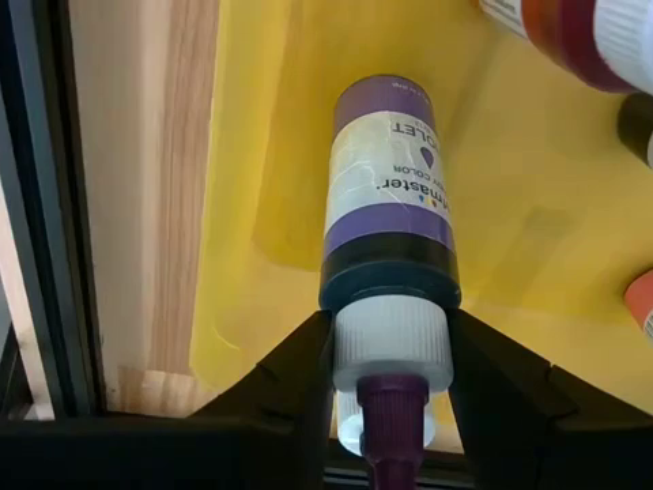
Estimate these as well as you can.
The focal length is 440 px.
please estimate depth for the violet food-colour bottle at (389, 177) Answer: About 11.4 cm
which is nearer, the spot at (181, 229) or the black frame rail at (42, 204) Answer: The black frame rail at (42, 204)
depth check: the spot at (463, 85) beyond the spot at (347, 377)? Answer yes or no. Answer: Yes
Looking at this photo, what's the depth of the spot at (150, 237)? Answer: About 20.0 cm
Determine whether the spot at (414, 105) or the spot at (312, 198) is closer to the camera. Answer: The spot at (414, 105)
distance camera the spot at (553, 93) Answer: About 15.6 cm
